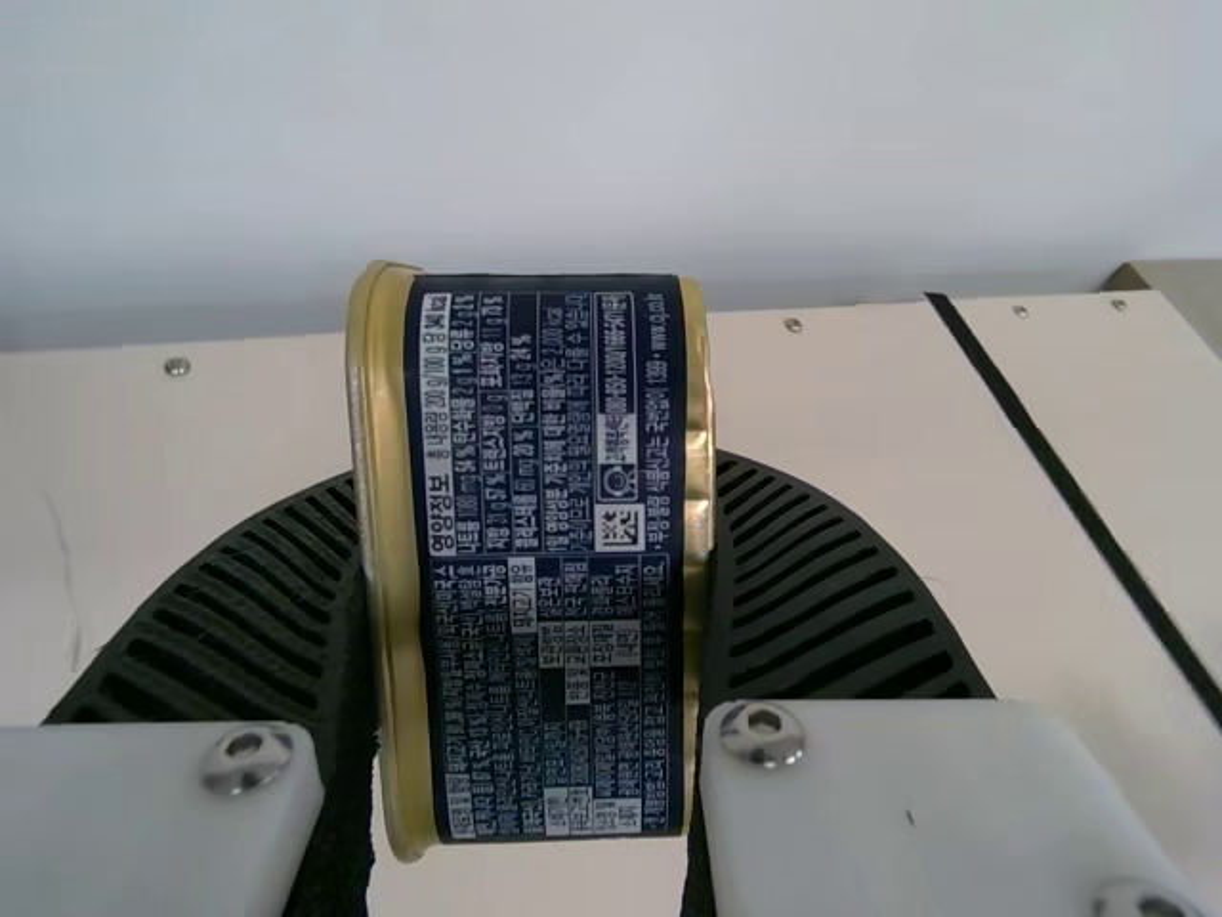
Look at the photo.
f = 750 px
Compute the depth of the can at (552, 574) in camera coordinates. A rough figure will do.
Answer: The camera is separated from the can at (552, 574) by 10 cm.
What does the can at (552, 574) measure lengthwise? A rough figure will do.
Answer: Tip to tip, the can at (552, 574) measures about 8 cm.
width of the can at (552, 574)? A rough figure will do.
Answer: The real width of the can at (552, 574) is roughly 5 cm.
